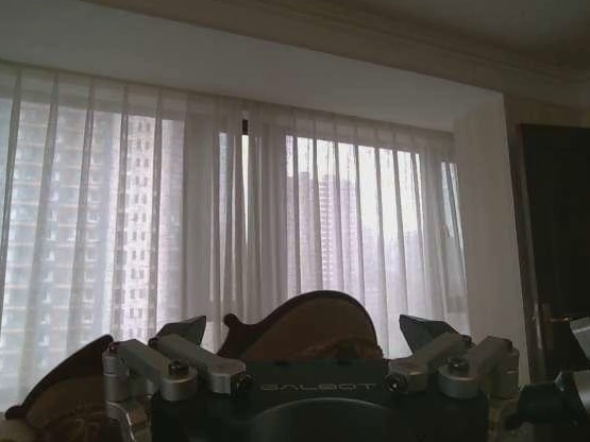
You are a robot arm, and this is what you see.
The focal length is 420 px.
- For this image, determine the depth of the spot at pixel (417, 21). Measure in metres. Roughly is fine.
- 2.21 m
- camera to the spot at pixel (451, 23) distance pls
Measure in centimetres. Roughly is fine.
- 224 cm
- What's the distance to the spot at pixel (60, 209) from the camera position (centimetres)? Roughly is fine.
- 226 cm
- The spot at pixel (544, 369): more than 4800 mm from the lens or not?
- no
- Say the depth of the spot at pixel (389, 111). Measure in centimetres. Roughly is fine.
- 283 cm
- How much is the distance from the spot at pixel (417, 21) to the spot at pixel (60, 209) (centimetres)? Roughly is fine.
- 217 cm
